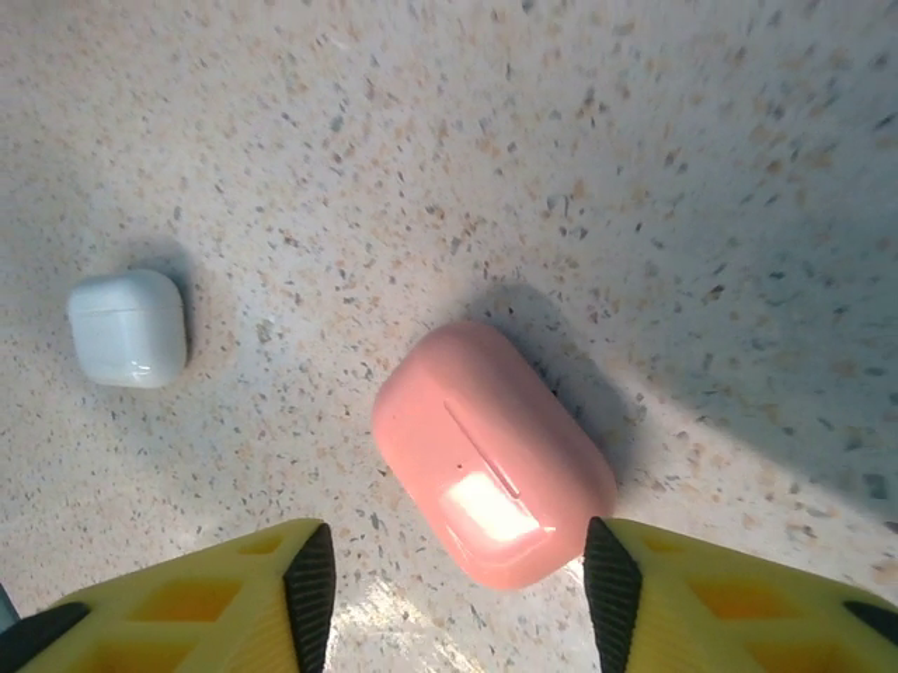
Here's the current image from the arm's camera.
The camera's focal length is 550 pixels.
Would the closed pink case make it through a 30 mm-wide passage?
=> no
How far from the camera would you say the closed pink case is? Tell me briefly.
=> 116 mm or so.
